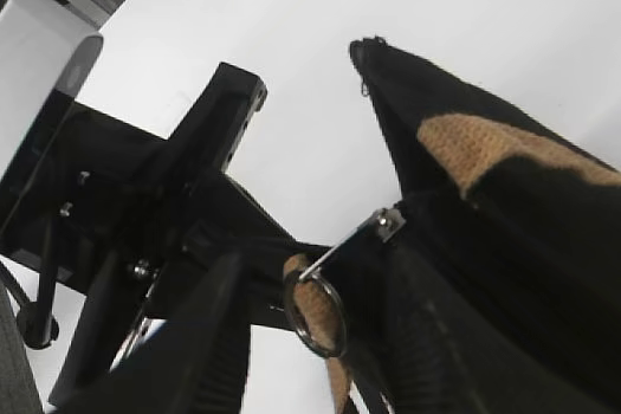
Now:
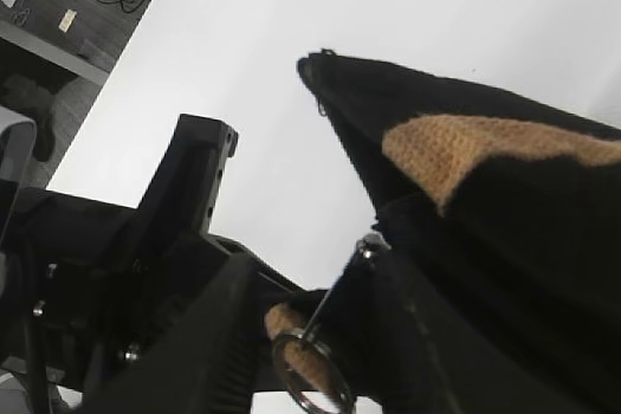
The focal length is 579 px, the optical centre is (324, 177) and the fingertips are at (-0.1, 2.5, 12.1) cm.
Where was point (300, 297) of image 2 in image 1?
[300, 247]
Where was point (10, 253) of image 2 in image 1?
[47, 155]
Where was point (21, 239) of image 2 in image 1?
[59, 144]
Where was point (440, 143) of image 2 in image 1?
[471, 137]
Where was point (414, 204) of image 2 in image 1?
[433, 198]
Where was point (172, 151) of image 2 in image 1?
[207, 95]
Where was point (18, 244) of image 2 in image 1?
[55, 148]
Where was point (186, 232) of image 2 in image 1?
[209, 171]
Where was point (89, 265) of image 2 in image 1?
[119, 180]
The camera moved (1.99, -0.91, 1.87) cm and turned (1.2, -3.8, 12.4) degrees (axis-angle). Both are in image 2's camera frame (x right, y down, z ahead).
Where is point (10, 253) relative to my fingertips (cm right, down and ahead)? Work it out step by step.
In image 1: (47, 155)
Lens distortion: small
Without the rotation = (47, 155) rotated by (-1.2, 3.8, -12.4) degrees = (95, 222)
Disparity in x = 95 - 10 = 85 px
Pixels from centre = 95 - 324 = -229 px
Depth = (focal length · move right - pixels from centre · move ahead) / disparity = (579 · 1.99 - (-229) · 1.87) / 85 = (1152.21 - (-428.23)) / 85 = 1580.44 / 85 = 18.6 cm
Right of the camera = (x - centre x) · depth / focal length = (10 - 324) · 18.6 / 579 = -10.1 cm
Down from the camera = (y - centre y) · depth / focal length = (253 - 177) · 18.6 / 579 = 2.4 cm
From the fingertips = (right, down, depth) - fingertips = (-10.1, 2.4, 18.6) - (-0.1, 2.5, 12.1) = (-10.0, -0.1, 6.5) cm
Between the fingers? no
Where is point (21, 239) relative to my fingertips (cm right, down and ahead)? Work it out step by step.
In image 1: (59, 144)
Lens distortion: small
Without the rotation = (59, 144) rotated by (-1.2, 3.8, -12.4) degrees = (104, 209)
Disparity in x = 104 - 21 = 83 px
Pixels from centre = 104 - 324 = -220 px
Depth = (focal length · move right - pixels from centre · move ahead) / disparity = (579 · 1.99 - (-220) · 1.87) / 83 = (1152.21 - (-411.4)) / 83 = 1563.61 / 83 = 18.8 cm
Right of the camera = (x - centre x) · depth / focal length = (21 - 324) · 18.8 / 579 = -9.8 cm
Down from the camera = (y - centre y) · depth / focal length = (239 - 177) · 18.8 / 579 = 2.0 cm
From the fingertips = (right, down, depth) - fingertips = (-9.8, 2.0, 18.8) - (-0.1, 2.5, 12.1) = (-9.7, -0.5, 6.7) cm
Between the fingers? no
